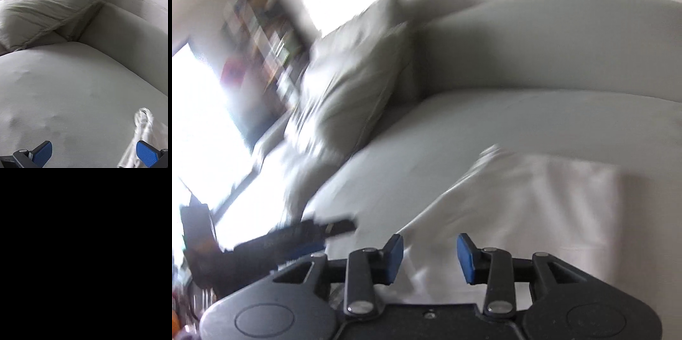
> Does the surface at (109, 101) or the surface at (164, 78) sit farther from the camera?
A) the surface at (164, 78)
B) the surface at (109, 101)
A) the surface at (164, 78)
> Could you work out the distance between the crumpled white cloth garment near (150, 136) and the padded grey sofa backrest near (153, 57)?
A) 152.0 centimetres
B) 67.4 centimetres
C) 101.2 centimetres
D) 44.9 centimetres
D) 44.9 centimetres
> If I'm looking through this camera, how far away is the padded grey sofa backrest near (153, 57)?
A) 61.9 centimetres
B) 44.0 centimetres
A) 61.9 centimetres
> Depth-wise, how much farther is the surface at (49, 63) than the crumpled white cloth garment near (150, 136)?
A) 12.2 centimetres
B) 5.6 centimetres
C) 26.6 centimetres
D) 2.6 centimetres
A) 12.2 centimetres
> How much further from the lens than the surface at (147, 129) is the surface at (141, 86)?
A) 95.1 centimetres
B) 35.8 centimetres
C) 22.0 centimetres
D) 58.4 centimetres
C) 22.0 centimetres
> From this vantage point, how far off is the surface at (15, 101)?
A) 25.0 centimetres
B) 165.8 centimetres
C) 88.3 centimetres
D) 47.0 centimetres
A) 25.0 centimetres
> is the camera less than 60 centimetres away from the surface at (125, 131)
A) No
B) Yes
B) Yes
